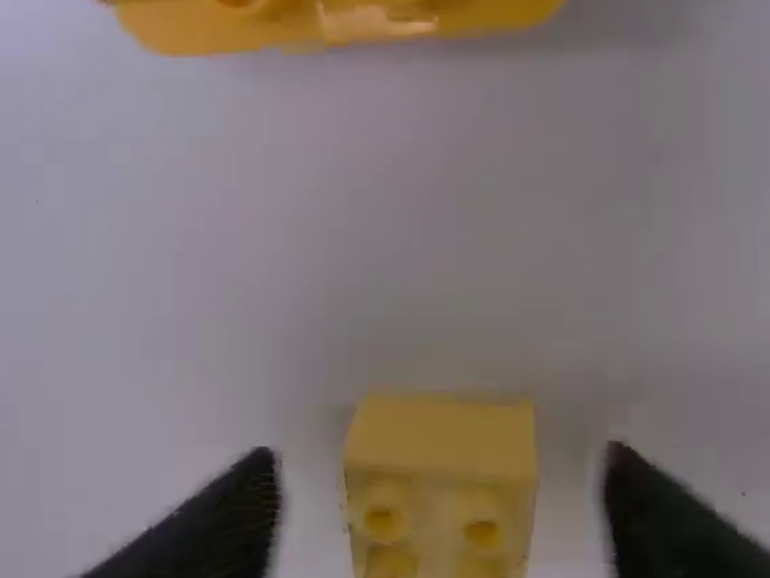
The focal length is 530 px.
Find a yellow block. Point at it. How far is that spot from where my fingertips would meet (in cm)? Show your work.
Where the fingertips would meet: at (439, 474), depth ≈ 9.5 cm
Yellow block: at (438, 468), depth ≈ 8.2 cm
Ahead = object depth − fingertip depth = 8.2 − 9.5 = -1.3 cm
Right of the fingertips ≈ 0.0 cm
Down from the fingertips ≈ -0.6 cm
Total distance = √(ahead² + right² + down²) = √((-1.3)² + 0.0² + (-0.6)²) = 1.4 cm
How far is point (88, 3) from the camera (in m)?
0.076
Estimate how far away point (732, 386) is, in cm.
9.1
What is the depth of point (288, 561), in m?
0.130
